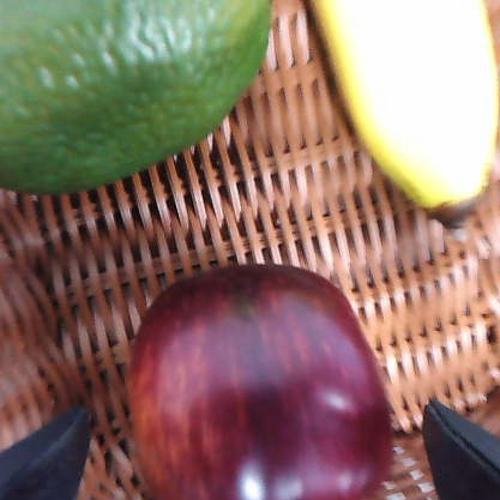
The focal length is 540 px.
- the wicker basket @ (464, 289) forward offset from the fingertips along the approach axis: 6 cm.
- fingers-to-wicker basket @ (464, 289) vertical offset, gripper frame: 1 cm up.
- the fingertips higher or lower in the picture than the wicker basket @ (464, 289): Lower.
